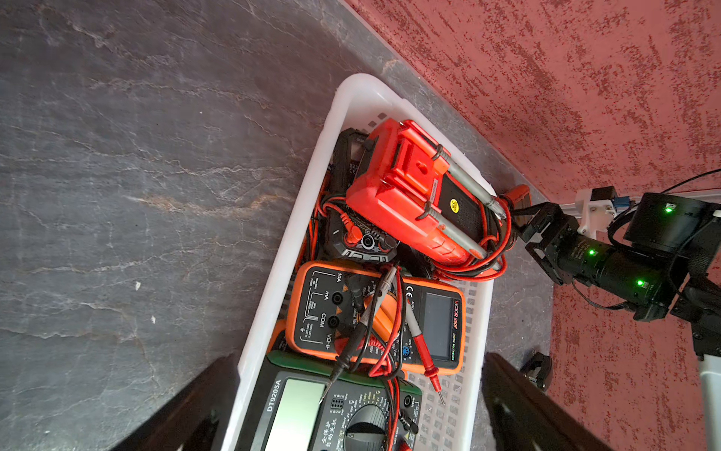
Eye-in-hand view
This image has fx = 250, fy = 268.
the green-backed multimeter forward separation from fingertips along the gripper's pointing direction: 4.3 centimeters.
end effector lateral offset to the white perforated basket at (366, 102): Right 0.8 centimeters.
alignment offset from the gripper axis to the green-backed multimeter: Left 5.3 centimeters; down 12.2 centimeters.
side shift to align with the orange meter: Left 2.1 centimeters.
the orange meter forward separation from fingertips along the gripper's pointing direction: 11.4 centimeters.
the white perforated basket up/down offset (gripper frame): Up 7.6 centimeters.
